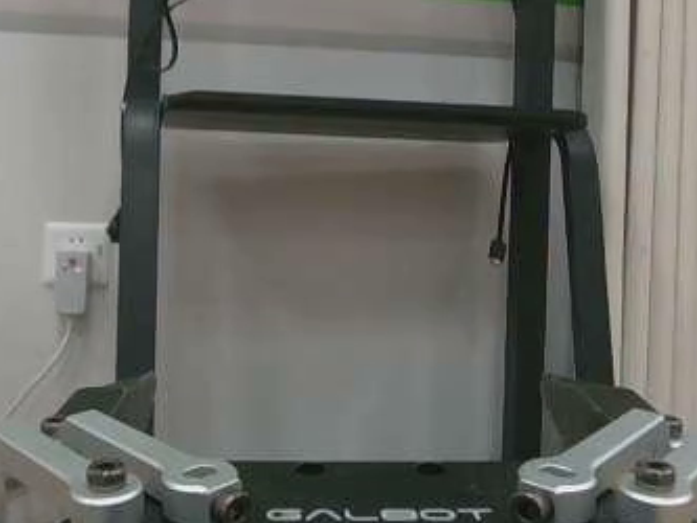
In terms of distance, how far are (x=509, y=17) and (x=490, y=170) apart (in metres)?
0.224

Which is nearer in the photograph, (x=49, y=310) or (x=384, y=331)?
(x=49, y=310)

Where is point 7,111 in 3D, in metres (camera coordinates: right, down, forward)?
(-0.452, -0.198, 1.050)

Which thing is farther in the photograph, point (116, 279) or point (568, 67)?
point (568, 67)

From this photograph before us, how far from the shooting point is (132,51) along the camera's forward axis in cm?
94.7

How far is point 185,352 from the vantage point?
1.135m

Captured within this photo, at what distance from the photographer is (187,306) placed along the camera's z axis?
1129 millimetres

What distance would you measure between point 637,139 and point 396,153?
323 millimetres

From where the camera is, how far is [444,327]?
121.2 cm

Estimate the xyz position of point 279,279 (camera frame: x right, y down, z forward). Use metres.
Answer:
(-0.099, 0.024, 1.152)

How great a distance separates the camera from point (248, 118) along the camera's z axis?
35.02 inches

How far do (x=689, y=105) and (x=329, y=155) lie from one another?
0.488 m

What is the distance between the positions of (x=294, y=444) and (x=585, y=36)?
71.1cm

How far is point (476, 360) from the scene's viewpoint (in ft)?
4.031

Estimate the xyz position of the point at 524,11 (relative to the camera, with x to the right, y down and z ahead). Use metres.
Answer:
(0.233, -0.334, 1.081)

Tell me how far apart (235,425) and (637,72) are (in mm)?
727

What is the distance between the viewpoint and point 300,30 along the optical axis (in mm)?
1121

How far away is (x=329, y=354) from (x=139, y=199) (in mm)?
435

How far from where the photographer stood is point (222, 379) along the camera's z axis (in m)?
1.150

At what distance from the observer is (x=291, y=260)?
3.782ft
